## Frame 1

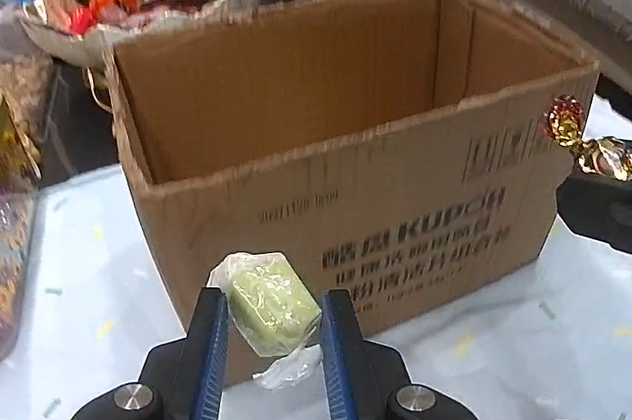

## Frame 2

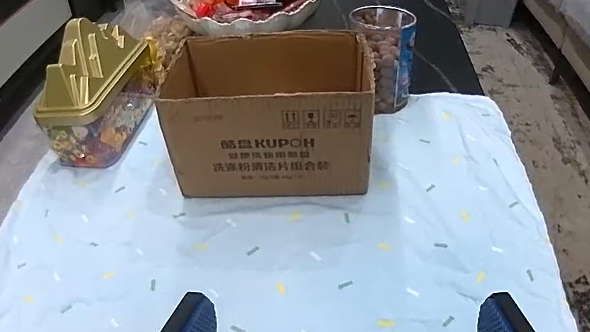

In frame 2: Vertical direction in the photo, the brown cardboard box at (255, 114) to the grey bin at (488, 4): up.
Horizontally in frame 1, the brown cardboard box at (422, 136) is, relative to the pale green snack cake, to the right.
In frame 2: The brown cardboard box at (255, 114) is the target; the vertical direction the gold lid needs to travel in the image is down.
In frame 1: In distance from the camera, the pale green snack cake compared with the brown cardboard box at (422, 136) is closer.
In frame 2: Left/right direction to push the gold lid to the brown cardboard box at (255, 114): right.
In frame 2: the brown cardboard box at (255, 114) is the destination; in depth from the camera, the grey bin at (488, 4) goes closer
